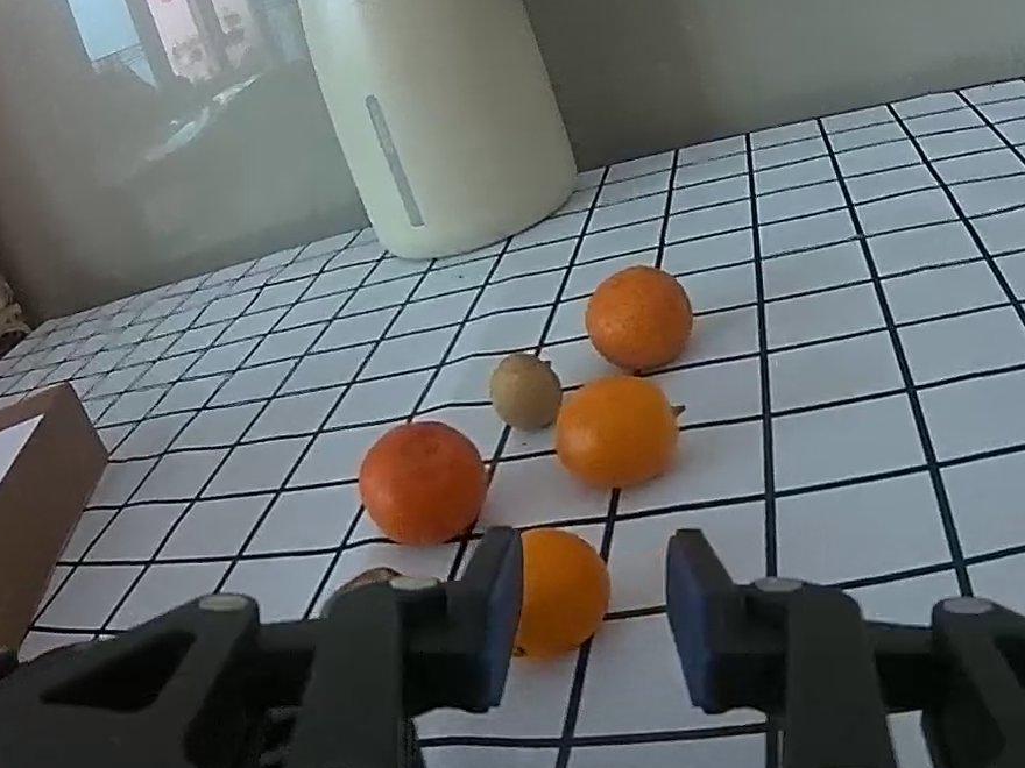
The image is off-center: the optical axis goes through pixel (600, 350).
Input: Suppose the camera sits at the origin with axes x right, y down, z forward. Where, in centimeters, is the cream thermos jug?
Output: (-9.4, -16.1, 45.1)
